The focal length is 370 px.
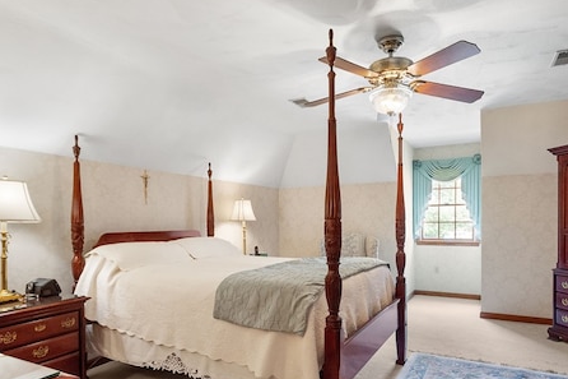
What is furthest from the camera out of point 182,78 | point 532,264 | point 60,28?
point 532,264

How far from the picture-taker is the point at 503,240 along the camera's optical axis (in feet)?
14.8

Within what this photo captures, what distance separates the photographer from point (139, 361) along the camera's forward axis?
2705 millimetres

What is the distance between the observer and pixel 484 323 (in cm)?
435

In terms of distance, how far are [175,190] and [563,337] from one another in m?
4.50

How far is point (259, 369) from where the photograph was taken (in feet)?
6.67

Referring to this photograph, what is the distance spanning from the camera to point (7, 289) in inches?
99.8

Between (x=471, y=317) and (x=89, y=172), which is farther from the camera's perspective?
(x=471, y=317)

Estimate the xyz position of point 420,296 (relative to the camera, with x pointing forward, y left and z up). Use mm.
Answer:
(6086, -2340, -1831)

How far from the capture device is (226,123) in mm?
4444

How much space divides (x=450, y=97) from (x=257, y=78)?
168 cm

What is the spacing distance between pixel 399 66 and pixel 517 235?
325cm

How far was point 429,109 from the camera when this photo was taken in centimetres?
442

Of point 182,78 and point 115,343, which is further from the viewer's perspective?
point 182,78

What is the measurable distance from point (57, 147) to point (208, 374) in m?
2.24

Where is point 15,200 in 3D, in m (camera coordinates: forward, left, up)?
(2.50, 1.73, -0.08)

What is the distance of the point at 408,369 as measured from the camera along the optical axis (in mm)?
3050

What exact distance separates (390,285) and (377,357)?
761 mm

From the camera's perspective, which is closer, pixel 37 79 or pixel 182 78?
pixel 37 79

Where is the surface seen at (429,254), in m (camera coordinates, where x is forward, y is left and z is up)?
(6.20, -2.52, -1.13)

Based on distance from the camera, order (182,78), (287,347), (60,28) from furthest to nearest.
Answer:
(182,78) → (60,28) → (287,347)

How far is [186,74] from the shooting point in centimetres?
336

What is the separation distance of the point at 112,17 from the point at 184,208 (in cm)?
243
